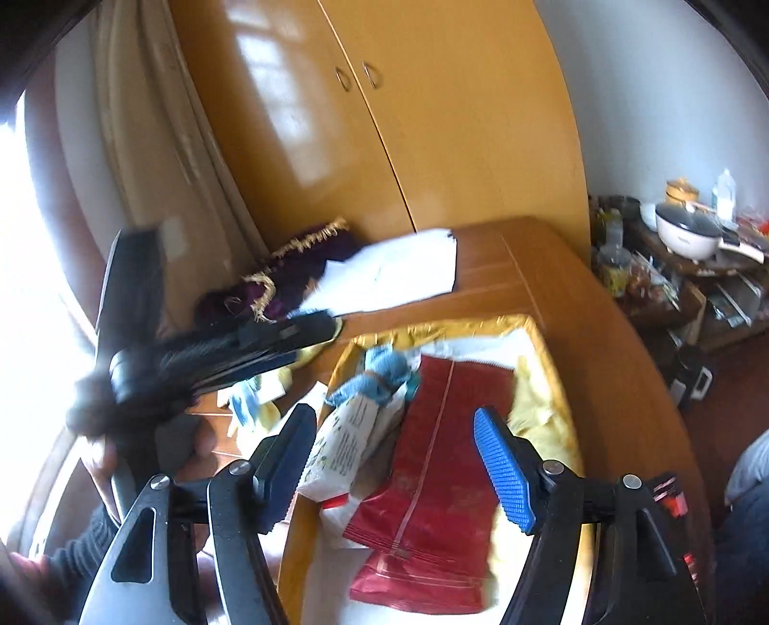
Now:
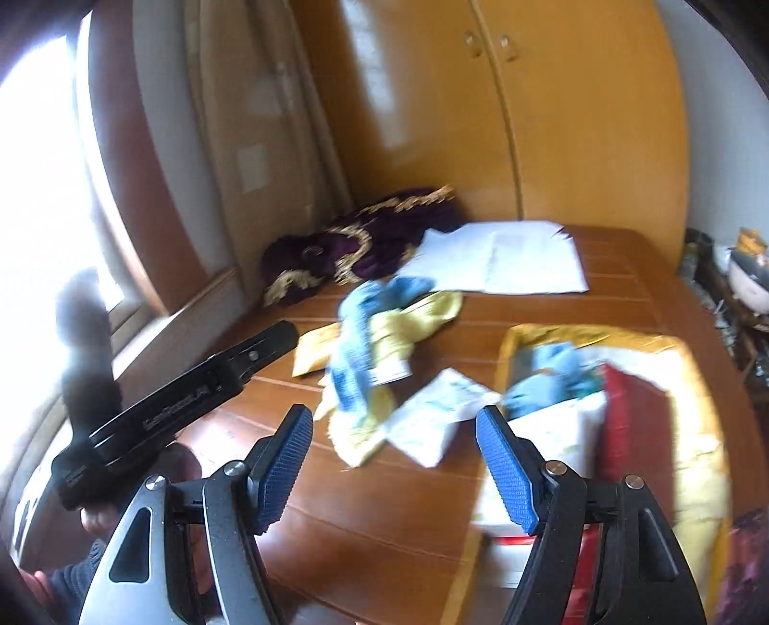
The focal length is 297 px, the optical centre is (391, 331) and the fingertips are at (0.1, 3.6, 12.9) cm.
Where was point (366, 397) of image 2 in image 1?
[253, 414]
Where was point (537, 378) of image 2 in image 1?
[356, 379]
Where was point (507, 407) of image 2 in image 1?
[330, 406]
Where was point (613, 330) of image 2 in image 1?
[451, 323]
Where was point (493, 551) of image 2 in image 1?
[322, 515]
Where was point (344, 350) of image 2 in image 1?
[240, 381]
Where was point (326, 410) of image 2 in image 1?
[234, 428]
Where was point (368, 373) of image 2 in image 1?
[255, 396]
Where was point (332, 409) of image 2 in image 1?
[237, 427]
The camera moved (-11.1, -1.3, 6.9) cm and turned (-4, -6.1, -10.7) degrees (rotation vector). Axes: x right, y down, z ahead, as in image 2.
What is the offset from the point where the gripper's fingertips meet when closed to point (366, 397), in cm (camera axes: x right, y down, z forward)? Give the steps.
Same point in image 1: (253, 414)
Lens distortion: too large to triangulate
Depth by eye ~ 25.1 cm
Right of the camera ~ -2.2 cm
Down from the camera ~ 5.7 cm
From the fingertips = (right, down, depth) - fingertips = (-2.2, 5.7, 25.1) - (0.1, 3.6, 12.9) = (-2.3, 2.1, 12.2) cm
Would closing now pinch that exact spot? no
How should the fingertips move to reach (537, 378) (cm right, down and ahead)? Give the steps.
Same point in image 1: (356, 379)
Lens distortion: too large to triangulate
Depth by eye ~ 18.9 cm
Right of the camera ~ 10.2 cm
Down from the camera ~ 3.3 cm
From the fingertips = (right, down, depth) - fingertips = (10.2, 3.3, 18.9) - (0.1, 3.6, 12.9) = (10.1, -0.3, 6.0) cm
Would closing now pinch that exact spot? no
